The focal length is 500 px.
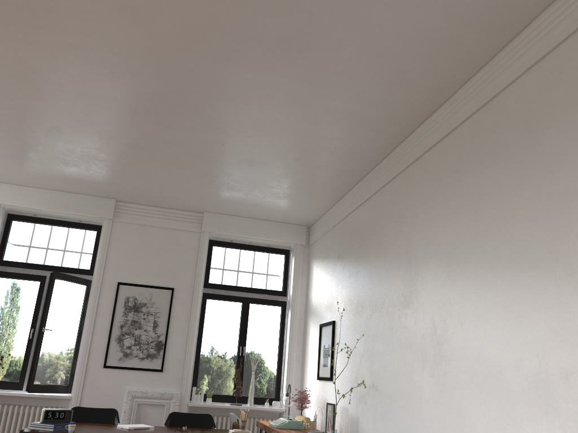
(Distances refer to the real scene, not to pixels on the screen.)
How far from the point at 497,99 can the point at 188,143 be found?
11.5ft

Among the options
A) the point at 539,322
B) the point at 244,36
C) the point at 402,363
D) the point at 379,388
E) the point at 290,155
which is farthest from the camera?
the point at 290,155

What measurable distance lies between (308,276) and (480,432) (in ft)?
17.2

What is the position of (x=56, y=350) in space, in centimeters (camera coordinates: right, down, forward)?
(-347, 185, 748)

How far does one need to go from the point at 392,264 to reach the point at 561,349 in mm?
2538

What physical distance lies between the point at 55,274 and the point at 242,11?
5.45m

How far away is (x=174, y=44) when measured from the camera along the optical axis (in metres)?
4.22

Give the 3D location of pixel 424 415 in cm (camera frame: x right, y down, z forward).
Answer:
(119, 166, 440)

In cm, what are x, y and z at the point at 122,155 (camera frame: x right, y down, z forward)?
(-216, -94, 649)

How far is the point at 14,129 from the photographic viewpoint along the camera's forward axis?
5996 mm

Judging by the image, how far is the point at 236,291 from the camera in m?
8.69

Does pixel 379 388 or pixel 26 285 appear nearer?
pixel 379 388

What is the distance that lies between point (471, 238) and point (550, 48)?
4.93 ft

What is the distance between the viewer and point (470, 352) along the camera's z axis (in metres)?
3.88

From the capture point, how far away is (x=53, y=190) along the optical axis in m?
7.98

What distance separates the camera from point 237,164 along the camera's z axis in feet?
21.4

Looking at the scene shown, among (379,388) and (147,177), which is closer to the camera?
(379,388)

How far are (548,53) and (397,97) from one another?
1.50 m

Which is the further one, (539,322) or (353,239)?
(353,239)

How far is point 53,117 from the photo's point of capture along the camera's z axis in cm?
562

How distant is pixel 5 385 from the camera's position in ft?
24.5

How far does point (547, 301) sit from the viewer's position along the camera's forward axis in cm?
317

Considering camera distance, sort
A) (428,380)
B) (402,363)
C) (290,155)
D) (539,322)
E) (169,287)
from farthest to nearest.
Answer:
(169,287) > (290,155) > (402,363) > (428,380) > (539,322)
